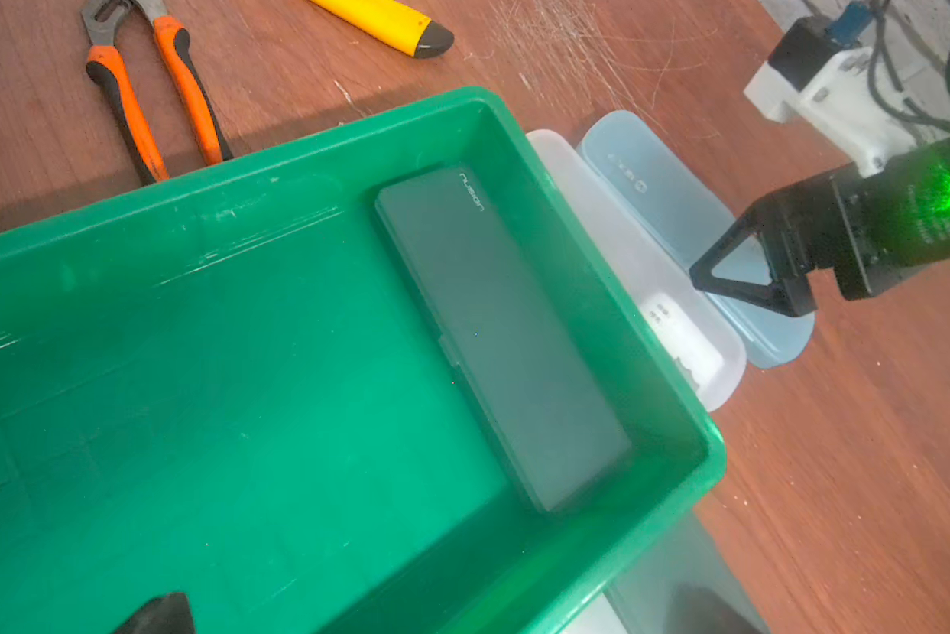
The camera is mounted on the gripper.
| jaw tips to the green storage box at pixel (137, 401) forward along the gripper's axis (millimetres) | 145 |
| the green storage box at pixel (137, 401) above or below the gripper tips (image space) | above |
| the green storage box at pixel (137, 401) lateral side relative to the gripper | left |
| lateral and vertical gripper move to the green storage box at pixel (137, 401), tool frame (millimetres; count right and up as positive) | [-145, -60] |
